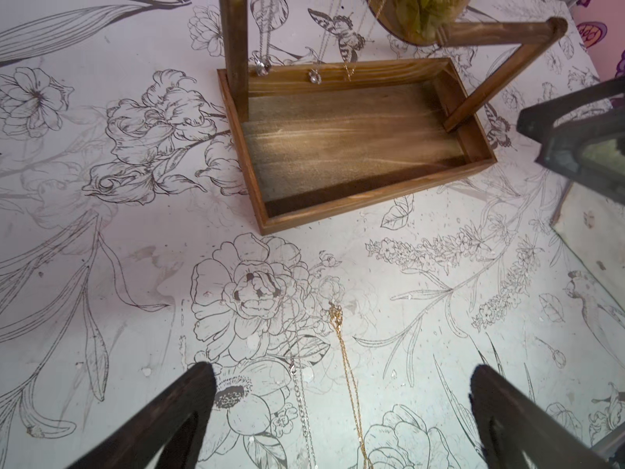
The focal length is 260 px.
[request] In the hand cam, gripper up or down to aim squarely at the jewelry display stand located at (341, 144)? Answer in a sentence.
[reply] Head up to aim at the jewelry display stand located at (341, 144).
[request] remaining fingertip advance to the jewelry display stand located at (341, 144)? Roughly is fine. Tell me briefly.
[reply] 0.26 m in the pointing direction.
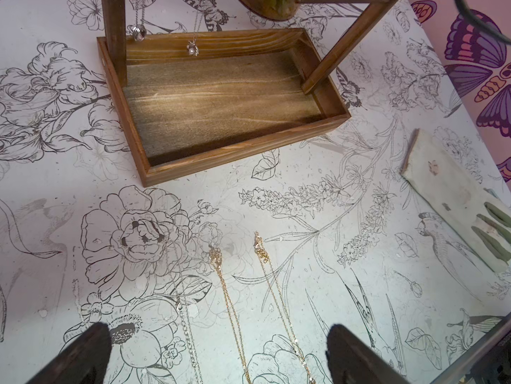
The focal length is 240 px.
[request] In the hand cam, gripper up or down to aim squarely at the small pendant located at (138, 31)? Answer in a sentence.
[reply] Head up to aim at the small pendant located at (138, 31).
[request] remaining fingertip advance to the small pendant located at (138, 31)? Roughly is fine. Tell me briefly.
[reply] 0.22 m in the pointing direction.
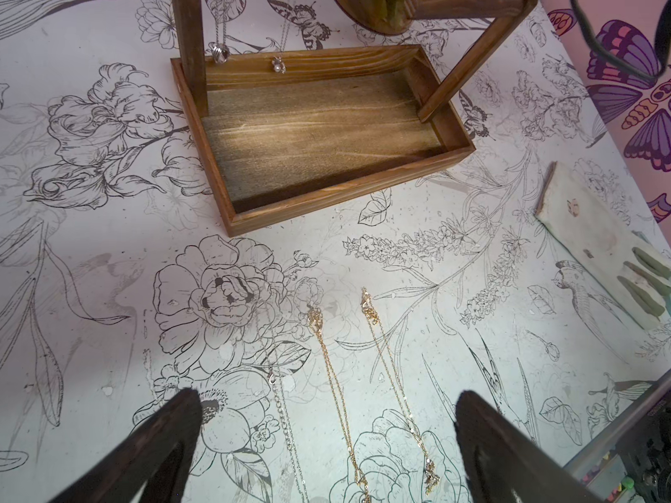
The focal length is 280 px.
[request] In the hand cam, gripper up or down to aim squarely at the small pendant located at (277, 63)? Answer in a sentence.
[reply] Head up to aim at the small pendant located at (277, 63).
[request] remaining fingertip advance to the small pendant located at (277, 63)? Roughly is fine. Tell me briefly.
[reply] 0.26 m in the pointing direction.
